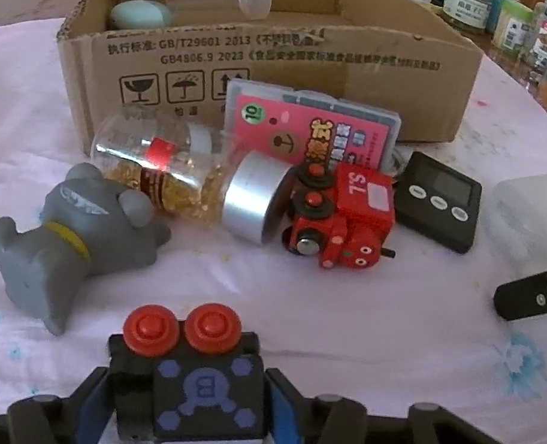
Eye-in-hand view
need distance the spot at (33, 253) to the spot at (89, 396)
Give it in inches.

2.6 inches

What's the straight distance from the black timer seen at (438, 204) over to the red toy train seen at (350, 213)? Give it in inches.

3.0 inches

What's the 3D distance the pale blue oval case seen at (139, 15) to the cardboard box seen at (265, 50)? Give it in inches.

7.1 inches

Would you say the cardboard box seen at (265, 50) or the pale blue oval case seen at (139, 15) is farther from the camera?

the pale blue oval case

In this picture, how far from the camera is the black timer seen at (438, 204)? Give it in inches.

9.7 inches

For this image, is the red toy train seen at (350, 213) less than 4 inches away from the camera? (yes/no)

no

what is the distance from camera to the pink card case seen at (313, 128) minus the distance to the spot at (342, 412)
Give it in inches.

5.2 inches

